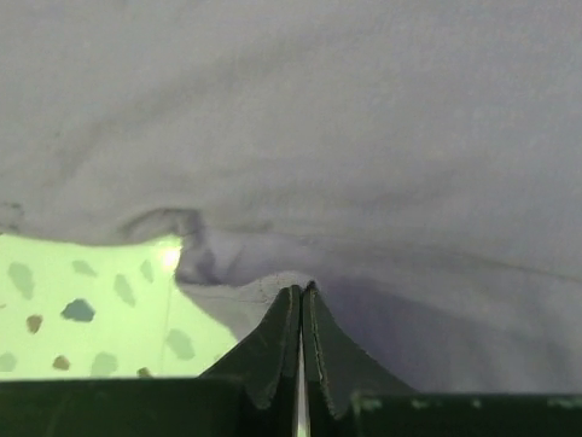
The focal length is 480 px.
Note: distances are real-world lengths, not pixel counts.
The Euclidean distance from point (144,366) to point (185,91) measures 4.8 inches.
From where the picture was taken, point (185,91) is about 7.6 inches away.
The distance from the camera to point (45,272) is 9.0 inches.
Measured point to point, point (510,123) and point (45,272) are 8.3 inches apart.
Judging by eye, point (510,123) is 6.0 inches from the camera.
